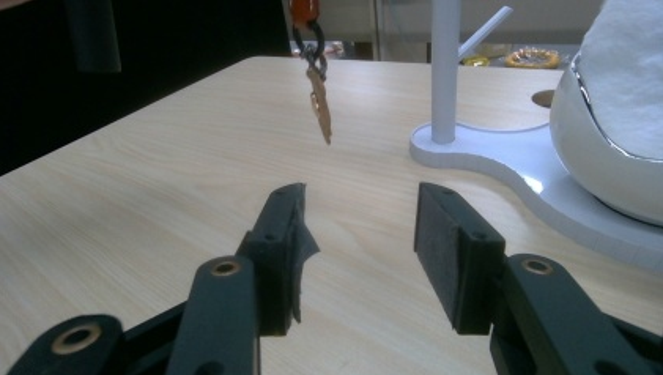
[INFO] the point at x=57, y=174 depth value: 401 mm
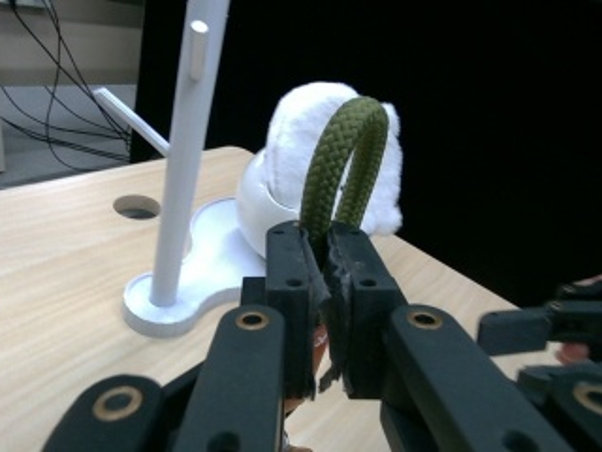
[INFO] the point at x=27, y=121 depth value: 1825 mm
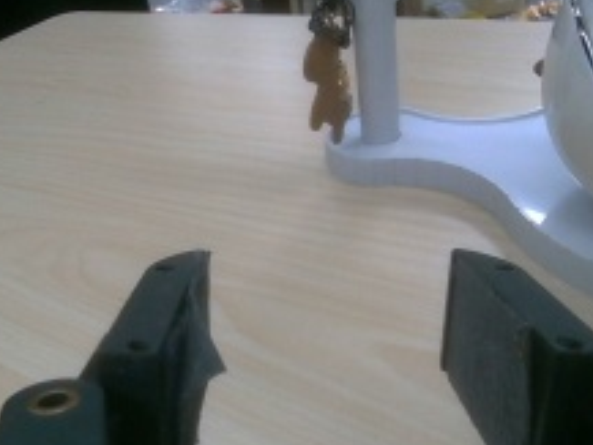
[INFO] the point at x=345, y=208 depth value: 288 mm
